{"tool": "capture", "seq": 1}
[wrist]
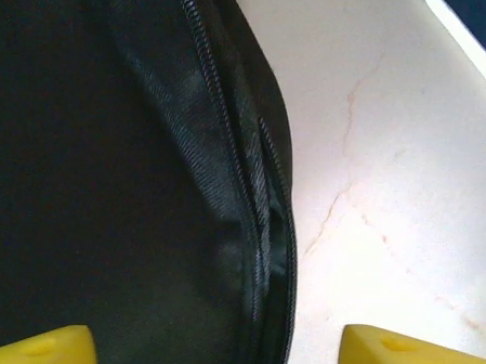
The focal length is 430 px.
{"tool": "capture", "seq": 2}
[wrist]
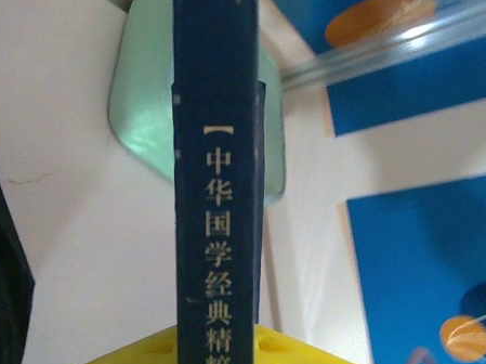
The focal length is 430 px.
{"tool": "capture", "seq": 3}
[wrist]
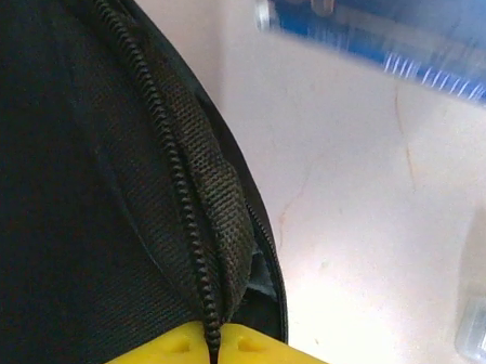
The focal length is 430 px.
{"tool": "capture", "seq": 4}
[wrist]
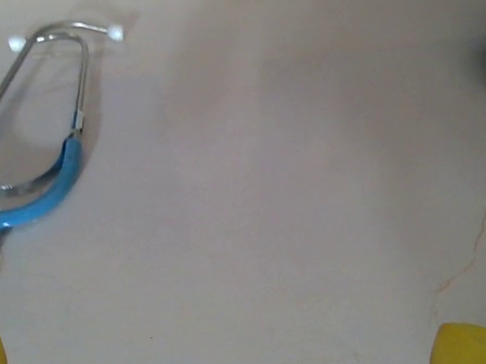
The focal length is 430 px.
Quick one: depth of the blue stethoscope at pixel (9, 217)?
190 millimetres
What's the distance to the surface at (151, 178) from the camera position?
217 millimetres
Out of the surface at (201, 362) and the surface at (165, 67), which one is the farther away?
the surface at (165, 67)
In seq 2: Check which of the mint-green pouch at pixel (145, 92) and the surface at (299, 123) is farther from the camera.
the surface at (299, 123)
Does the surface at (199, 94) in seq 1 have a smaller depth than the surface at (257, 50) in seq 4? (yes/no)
yes
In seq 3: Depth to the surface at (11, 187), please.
200 millimetres
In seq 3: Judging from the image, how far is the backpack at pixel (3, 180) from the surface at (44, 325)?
73 millimetres
